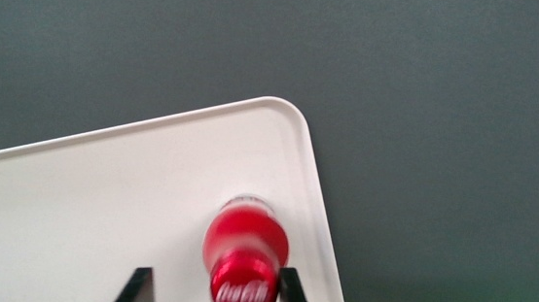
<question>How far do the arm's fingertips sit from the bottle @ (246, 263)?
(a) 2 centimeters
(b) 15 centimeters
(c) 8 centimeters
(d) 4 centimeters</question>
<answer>a</answer>
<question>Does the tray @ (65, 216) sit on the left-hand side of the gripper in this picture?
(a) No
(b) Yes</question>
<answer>b</answer>
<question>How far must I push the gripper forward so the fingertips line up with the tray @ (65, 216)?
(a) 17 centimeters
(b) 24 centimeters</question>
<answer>a</answer>
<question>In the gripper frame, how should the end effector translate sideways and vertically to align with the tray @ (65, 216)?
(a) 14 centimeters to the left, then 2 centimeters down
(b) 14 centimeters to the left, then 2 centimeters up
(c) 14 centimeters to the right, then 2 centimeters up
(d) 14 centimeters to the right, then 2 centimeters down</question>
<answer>a</answer>
